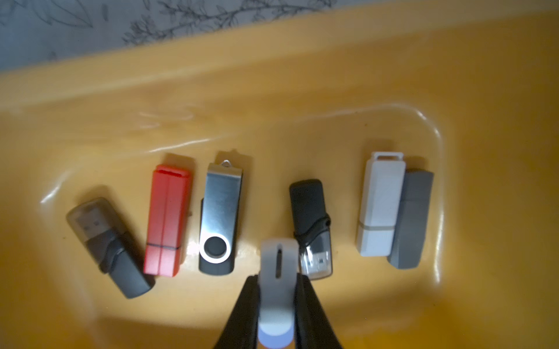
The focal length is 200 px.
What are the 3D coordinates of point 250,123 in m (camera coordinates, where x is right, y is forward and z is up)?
(-0.013, 0.098, 0.024)

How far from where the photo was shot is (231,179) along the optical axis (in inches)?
3.77

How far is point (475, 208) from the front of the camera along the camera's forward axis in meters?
0.100

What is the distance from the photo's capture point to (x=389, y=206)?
0.342ft

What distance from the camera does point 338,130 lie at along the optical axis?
0.333 ft

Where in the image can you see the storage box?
(302,76)

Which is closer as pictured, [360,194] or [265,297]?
[265,297]

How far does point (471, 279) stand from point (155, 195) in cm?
17.3

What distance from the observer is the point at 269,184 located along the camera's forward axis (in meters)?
0.106

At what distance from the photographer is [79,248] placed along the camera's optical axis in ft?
0.355

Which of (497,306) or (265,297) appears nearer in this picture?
(265,297)

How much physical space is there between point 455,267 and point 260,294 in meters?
0.119

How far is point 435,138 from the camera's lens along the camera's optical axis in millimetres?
105

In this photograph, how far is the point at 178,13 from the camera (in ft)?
0.290

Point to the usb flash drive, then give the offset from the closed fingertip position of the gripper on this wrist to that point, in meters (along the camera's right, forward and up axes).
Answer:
[311, 212], offset (0.018, 0.008, 0.032)

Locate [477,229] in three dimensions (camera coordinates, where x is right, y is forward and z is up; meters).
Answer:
(0.103, 0.101, -0.027)

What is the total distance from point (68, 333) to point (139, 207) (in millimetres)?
79

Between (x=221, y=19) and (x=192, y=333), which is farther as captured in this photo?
(x=192, y=333)

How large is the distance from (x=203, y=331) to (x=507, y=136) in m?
0.184
